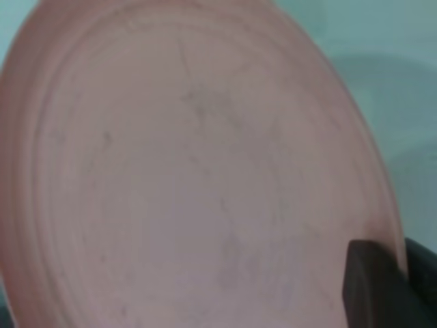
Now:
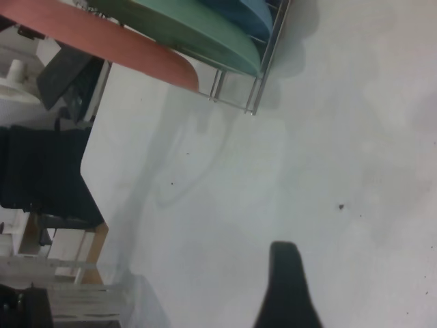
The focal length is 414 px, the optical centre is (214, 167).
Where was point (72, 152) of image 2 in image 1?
out of view
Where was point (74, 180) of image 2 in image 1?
out of view
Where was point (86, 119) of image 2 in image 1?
out of view
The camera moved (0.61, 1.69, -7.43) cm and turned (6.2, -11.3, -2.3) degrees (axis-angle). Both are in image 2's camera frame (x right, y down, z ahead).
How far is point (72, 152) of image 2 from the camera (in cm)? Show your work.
Same point in image 1: out of view, so can't triangulate
Estimated depth ≈ 175.3 cm
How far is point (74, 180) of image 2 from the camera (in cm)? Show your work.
Same point in image 1: out of view, so can't triangulate
Estimated depth ≈ 173.6 cm
